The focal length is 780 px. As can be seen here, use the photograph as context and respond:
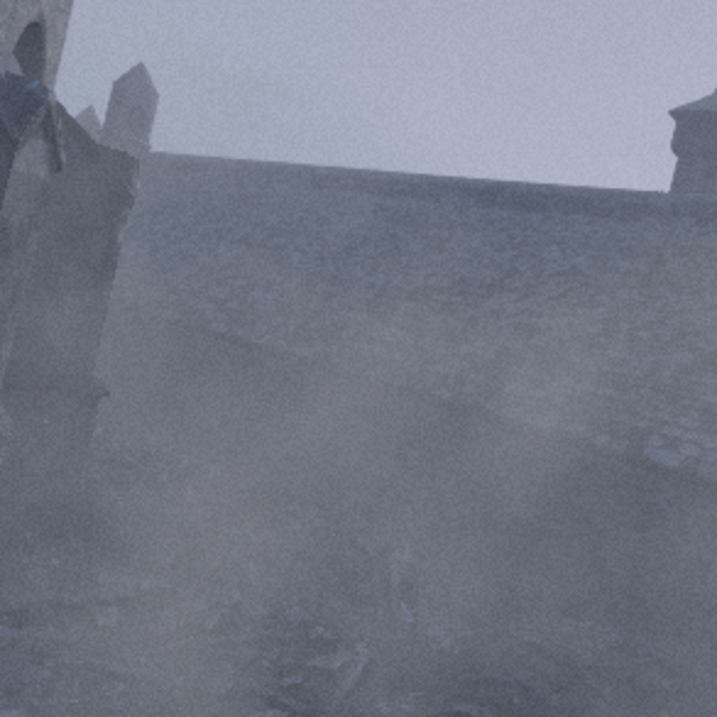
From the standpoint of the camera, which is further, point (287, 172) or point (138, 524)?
point (287, 172)

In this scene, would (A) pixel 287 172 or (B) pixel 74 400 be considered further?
(A) pixel 287 172

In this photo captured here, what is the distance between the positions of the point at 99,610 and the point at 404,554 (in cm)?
604

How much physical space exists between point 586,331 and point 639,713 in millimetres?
8620

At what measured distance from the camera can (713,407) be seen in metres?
12.7

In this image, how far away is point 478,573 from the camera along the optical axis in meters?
13.3

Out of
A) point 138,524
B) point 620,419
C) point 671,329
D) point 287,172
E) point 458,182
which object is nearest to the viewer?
point 138,524

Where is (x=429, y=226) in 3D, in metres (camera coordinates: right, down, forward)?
(2.19, -3.85, 22.69)

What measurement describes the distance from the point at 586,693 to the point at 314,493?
9.89m

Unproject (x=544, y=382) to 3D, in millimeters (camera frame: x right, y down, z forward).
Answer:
(3661, 471, 14786)

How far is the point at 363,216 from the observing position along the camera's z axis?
969 inches

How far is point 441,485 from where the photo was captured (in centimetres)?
1539

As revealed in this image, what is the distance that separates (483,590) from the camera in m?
12.5

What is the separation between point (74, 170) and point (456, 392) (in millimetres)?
7955

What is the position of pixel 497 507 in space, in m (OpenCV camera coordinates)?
(2.67, 2.79, 14.41)

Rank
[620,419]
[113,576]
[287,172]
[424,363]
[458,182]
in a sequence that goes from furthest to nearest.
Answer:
1. [287,172]
2. [458,182]
3. [424,363]
4. [620,419]
5. [113,576]

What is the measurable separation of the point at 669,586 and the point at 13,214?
10.4m

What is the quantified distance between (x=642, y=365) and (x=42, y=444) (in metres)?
9.98

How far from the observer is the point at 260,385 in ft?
64.2

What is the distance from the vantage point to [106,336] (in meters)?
24.7

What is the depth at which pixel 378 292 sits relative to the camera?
19996mm

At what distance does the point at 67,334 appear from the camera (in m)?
10.8
